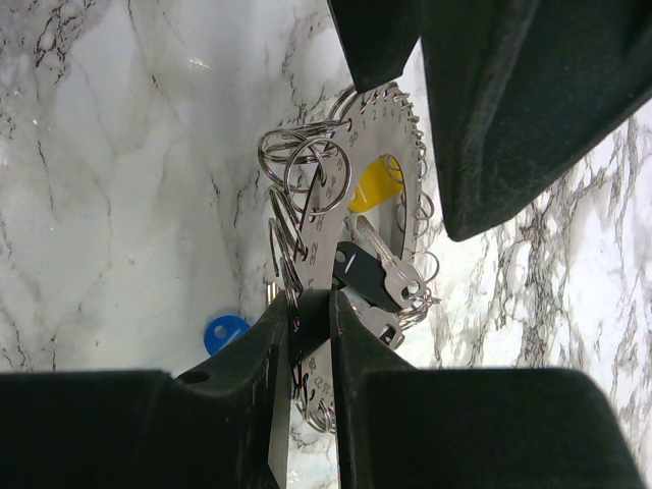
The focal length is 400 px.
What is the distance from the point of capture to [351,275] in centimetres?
19.7

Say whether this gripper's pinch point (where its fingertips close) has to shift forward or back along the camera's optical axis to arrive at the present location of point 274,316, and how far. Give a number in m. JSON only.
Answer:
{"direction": "back", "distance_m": 0.033}

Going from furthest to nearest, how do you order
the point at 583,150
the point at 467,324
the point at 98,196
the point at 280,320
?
1. the point at 467,324
2. the point at 98,196
3. the point at 280,320
4. the point at 583,150

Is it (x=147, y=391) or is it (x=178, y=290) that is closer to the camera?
(x=147, y=391)

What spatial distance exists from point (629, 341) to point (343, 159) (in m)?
0.39

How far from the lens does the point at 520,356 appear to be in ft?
0.97

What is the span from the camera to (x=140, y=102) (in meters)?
0.17

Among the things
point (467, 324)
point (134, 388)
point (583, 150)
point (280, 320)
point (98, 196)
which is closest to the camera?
point (134, 388)

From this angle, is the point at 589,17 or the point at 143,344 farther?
the point at 143,344

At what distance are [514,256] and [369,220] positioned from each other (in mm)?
134

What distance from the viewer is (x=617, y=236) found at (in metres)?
0.35

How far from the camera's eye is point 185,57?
178mm

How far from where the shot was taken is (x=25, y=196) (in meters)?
0.15

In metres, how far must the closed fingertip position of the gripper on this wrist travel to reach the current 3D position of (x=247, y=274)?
0.06

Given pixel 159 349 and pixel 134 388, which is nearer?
pixel 134 388

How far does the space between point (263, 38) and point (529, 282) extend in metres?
0.24

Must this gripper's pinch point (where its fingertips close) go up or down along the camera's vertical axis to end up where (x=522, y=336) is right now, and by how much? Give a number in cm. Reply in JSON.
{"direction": "down", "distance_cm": 4.7}

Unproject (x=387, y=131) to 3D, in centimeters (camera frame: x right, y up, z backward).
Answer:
(2.4, 4.7, -16.4)

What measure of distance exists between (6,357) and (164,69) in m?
0.13

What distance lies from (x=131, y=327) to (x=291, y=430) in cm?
9.7

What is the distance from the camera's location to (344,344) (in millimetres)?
93

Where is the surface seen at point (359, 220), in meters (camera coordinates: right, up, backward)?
(0.016, 0.014, -0.213)

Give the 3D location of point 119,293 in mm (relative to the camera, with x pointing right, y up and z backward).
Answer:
(-89, -20, -169)

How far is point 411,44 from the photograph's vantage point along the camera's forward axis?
107 mm

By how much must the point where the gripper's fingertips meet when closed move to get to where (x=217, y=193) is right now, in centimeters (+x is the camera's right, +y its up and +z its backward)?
(-4.6, 4.5, -3.8)

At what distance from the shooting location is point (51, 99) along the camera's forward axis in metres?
0.16

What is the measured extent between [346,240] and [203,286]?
0.240ft
